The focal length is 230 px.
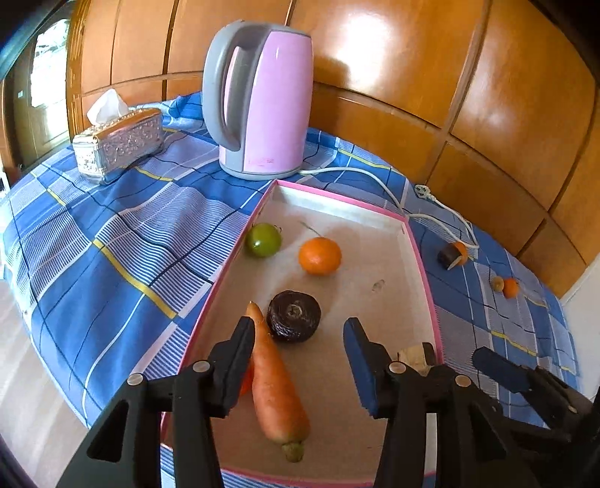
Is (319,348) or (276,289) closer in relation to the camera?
(319,348)

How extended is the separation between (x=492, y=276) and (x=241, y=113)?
1.595 feet

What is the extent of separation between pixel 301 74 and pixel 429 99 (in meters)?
0.282

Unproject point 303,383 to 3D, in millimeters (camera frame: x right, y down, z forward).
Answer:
(4, 87, 149)

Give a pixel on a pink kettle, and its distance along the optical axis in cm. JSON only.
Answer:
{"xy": [262, 101], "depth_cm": 24.2}

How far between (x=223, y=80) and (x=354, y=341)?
0.273 meters

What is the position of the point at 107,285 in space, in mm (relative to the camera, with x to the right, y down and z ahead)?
(-178, 22, 160)

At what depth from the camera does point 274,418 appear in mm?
108

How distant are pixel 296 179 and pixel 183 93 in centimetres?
49.3

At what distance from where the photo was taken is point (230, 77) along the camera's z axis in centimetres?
22.1

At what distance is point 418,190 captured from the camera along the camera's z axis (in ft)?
1.483

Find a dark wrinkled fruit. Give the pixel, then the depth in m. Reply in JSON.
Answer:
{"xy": [293, 316], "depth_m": 0.163}

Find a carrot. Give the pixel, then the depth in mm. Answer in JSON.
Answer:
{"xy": [275, 382], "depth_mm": 125}

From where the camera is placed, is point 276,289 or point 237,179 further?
point 237,179

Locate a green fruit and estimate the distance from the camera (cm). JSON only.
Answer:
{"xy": [263, 240], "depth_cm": 20.7}

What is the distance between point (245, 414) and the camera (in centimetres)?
12.3

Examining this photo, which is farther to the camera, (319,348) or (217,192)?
(217,192)

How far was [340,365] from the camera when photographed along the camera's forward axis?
0.539 feet

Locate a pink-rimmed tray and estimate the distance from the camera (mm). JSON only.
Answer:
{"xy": [419, 262], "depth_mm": 232}

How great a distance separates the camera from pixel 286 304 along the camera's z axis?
0.168m

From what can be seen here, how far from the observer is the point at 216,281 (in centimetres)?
15.9

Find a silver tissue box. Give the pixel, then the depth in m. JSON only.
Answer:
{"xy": [118, 144], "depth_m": 0.261}

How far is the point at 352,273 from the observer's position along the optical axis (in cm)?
23.6
